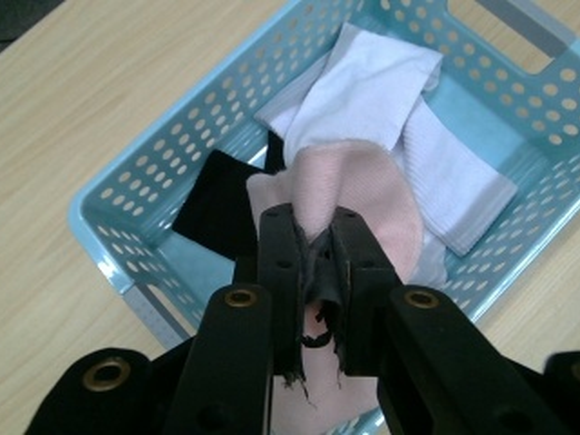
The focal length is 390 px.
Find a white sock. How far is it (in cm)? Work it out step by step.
Position in the image: (383, 95)
Opposite edges: (316, 82), (399, 128)
Apparent size = √((399 − 316)² + (128 − 82)²) = 95 px
True size ≈ 7.2 cm
Depth = focal length × true size ÷ apparent size = 390 × 7.2 ÷ 95 = 29.6 cm
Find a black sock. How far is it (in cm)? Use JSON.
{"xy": [220, 203], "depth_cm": 30.2}
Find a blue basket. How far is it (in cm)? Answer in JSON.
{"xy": [107, 241], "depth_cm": 23.6}
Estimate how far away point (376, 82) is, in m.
0.292
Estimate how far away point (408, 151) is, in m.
0.293
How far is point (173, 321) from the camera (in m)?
0.223
